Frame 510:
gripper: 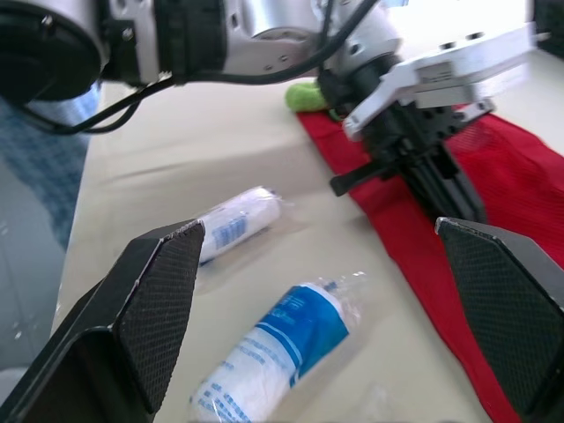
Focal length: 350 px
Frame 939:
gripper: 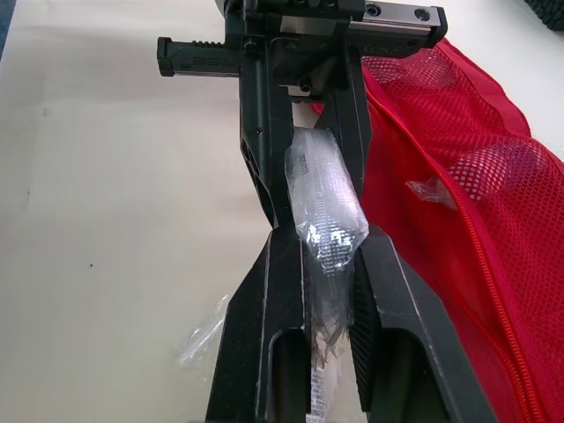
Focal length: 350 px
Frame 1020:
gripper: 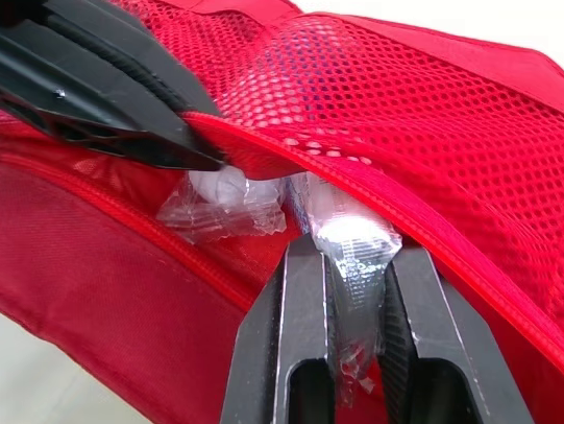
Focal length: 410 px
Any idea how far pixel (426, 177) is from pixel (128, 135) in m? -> 0.073 m
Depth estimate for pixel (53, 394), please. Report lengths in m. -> 0.121 m
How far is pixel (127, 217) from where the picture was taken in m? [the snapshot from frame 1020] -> 0.121 m
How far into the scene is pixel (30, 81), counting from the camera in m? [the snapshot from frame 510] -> 0.187 m
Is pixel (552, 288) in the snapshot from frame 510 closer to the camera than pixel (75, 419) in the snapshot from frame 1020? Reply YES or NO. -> YES
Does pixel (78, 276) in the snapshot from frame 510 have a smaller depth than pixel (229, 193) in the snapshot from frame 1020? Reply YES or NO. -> NO
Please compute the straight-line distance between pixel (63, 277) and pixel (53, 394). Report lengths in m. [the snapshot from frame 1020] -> 0.035 m
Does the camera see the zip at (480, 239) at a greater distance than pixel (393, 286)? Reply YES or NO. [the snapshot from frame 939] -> YES
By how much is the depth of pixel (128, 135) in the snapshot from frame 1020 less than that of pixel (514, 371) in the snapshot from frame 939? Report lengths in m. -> 0.058 m
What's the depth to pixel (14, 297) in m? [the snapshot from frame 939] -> 0.156 m
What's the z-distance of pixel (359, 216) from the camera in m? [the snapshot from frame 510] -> 0.252 m
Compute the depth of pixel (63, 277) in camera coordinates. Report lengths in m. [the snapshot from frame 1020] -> 0.122 m
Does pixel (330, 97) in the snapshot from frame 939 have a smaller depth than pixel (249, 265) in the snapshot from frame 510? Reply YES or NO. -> YES
